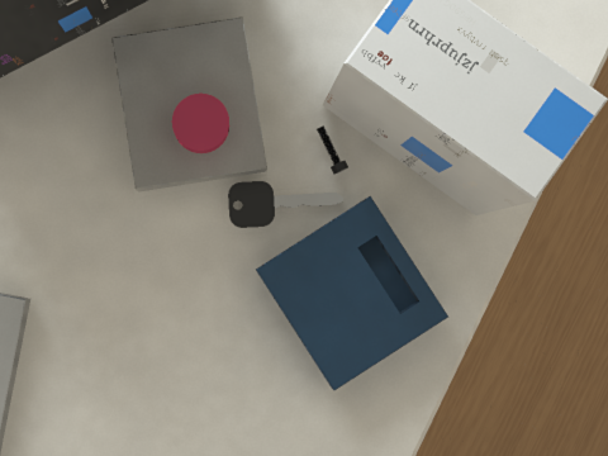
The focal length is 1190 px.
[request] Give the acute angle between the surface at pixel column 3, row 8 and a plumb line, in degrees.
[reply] 0
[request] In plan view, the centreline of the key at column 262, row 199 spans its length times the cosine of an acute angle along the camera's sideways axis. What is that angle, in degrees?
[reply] 3
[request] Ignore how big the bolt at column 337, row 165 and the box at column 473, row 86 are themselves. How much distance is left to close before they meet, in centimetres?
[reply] 0.7
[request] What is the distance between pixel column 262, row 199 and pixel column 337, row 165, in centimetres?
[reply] 3.5
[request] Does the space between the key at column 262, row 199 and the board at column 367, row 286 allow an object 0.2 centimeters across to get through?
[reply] yep
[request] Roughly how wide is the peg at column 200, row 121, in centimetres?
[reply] 2.4
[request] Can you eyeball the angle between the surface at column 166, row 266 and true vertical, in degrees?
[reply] 90
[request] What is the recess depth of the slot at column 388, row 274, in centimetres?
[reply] 0.8
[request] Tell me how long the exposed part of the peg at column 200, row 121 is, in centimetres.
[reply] 1.2
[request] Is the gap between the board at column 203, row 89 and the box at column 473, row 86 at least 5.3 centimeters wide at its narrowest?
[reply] nope
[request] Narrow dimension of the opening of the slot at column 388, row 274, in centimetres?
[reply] 1.0
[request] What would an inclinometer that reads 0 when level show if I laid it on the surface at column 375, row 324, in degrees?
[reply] 0
